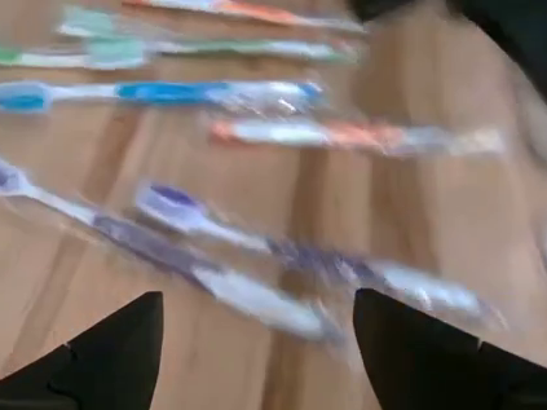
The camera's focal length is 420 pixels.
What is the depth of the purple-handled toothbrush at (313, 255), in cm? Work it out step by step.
Real size ≈ 18.2 cm
Edge pixels: (136, 195), (482, 313)
Size in the image = √((482 - 136)² + (313 - 195)²) = 366 px
Distance from the camera = focal length · real size / size in the image = 420 · 18.2 / 366 = 20.9 cm
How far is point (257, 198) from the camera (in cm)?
21.5
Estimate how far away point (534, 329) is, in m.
0.212
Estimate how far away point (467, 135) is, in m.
0.281
